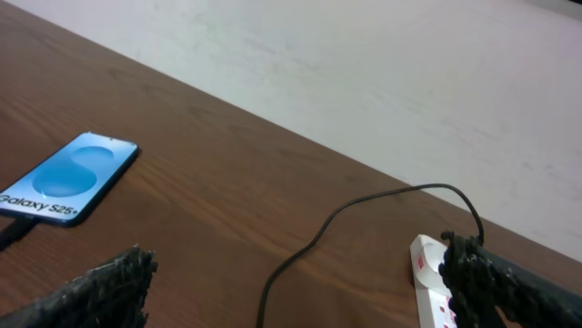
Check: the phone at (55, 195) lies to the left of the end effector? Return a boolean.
true
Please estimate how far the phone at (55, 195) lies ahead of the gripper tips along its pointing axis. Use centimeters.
18 centimeters forward.
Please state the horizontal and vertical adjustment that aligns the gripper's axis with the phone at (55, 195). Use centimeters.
23 centimeters left / 8 centimeters down.
